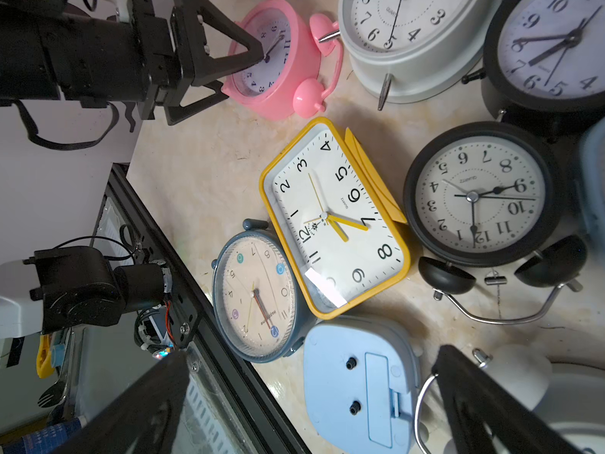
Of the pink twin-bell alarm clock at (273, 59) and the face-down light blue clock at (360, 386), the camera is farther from the pink twin-bell alarm clock.
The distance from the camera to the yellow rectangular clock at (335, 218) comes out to twenty-two centimetres.
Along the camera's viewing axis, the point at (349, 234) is twenty-two centimetres out.
